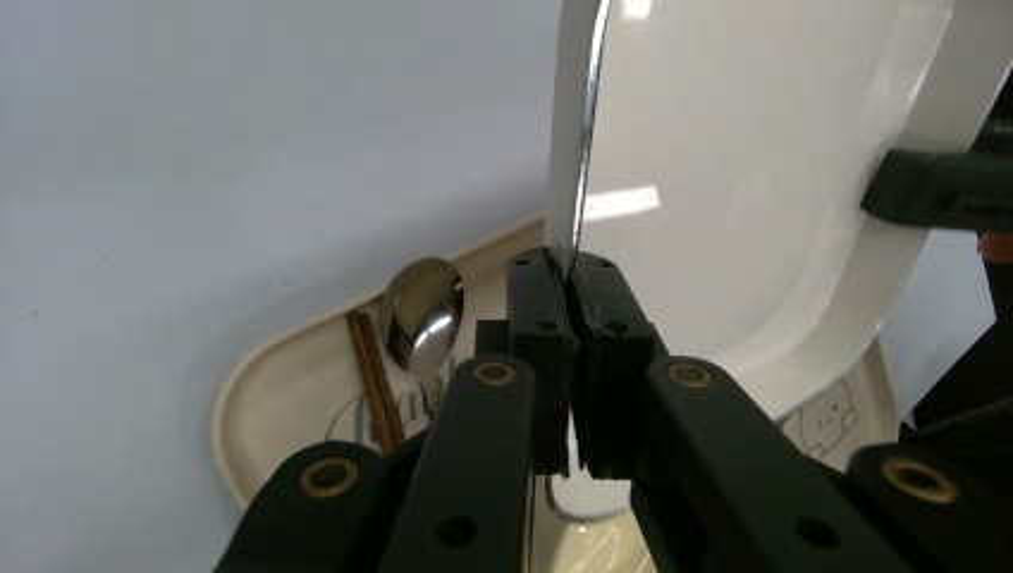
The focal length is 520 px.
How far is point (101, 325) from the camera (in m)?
0.17
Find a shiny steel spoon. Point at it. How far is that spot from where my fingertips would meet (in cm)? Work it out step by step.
Where the fingertips would meet: pixel (552, 295), depth ≈ 11.2 cm
Shiny steel spoon: pixel (424, 297), depth ≈ 19.1 cm
Forward = object depth − fingertip depth = 19.1 − 11.2 = 7.9 cm
Right of the fingertips ≈ -4.0 cm
Down from the fingertips ≈ 0.2 cm
Straight-line distance = √(forward² + right² + down²) = √(7.9² + (-4.0)² + 0.2²) = 8.9 cm
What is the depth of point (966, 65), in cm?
15.0
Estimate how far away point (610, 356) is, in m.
0.08
